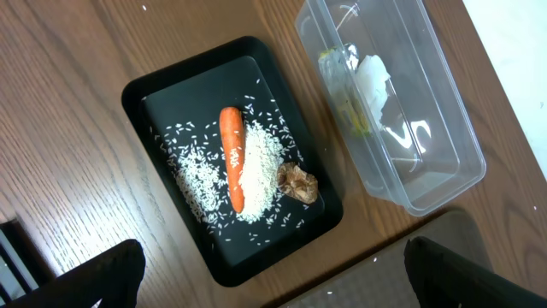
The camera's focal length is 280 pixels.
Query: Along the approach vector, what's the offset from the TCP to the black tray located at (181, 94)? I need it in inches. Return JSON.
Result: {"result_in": 11.4}
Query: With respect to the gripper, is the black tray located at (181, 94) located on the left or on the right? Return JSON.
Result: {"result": "left"}
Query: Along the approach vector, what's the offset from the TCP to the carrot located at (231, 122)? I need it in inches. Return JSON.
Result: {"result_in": 10.4}
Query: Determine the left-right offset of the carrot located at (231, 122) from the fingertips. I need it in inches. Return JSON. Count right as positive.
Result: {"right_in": -2.2}
